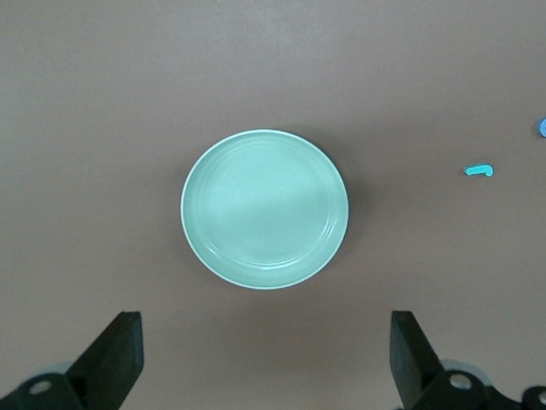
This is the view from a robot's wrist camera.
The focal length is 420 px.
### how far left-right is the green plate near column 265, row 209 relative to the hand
0.026 metres left

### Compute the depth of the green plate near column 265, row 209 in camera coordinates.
0.520 metres

